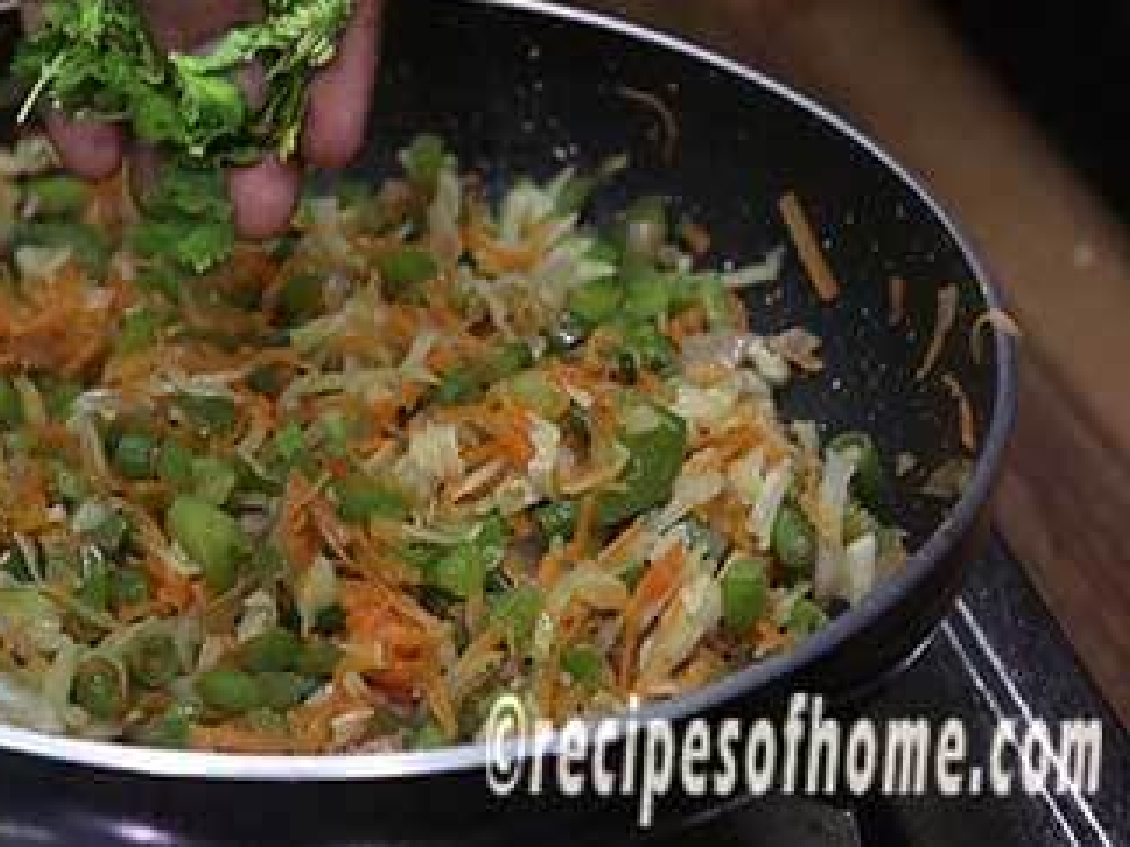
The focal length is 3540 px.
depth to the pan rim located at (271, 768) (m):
0.541
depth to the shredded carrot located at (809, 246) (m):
0.711
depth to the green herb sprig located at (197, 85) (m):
0.656
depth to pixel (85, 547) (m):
0.655
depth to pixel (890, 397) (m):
0.691
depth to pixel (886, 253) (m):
0.684
